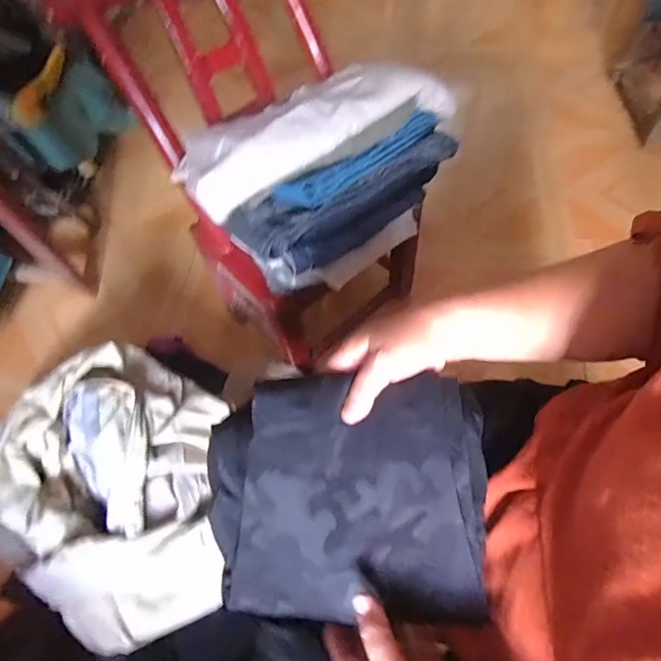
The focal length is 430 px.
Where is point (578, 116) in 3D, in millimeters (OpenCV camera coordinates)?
(795, -687, 1370)

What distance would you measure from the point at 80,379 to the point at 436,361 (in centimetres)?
59.7

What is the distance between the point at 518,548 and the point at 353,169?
0.50 m

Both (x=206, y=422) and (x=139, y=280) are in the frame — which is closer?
(x=206, y=422)

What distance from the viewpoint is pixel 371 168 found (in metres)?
0.62

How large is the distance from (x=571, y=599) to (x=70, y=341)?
119.7 cm

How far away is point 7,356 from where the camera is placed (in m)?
1.05

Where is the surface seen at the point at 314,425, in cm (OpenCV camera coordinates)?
(-1.4, 8.2, 37.2)

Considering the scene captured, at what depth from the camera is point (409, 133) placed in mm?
647

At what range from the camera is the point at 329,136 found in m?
0.56

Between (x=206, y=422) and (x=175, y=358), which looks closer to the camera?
(x=206, y=422)

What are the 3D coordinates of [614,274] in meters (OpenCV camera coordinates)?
(0.234, -0.046, 0.352)

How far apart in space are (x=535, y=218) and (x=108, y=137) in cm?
130.0

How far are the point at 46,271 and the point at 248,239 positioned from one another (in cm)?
77.1

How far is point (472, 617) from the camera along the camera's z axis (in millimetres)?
363

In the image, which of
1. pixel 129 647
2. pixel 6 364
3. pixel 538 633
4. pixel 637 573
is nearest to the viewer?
pixel 637 573

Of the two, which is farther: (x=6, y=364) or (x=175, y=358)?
(x=6, y=364)

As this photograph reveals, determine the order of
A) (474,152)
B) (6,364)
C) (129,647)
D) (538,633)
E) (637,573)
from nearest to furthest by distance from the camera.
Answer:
(637,573), (538,633), (129,647), (6,364), (474,152)

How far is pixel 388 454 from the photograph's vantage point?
0.37m

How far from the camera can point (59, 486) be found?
26.82 inches

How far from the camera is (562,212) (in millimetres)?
1185

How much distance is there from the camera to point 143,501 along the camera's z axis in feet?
2.03

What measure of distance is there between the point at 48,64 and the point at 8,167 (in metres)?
0.27
